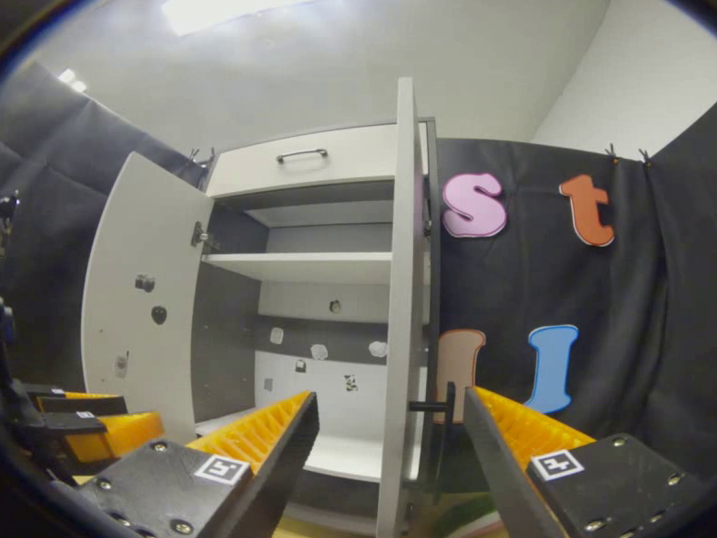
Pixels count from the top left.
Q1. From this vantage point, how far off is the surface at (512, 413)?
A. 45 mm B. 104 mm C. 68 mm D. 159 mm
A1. B

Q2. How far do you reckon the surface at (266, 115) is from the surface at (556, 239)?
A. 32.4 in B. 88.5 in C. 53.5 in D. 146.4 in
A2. B

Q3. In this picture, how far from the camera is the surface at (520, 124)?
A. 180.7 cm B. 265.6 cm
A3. A

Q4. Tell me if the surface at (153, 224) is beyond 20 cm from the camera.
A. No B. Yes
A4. B

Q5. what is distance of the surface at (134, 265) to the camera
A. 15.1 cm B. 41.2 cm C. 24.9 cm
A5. B

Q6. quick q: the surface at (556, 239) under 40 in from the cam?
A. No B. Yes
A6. B

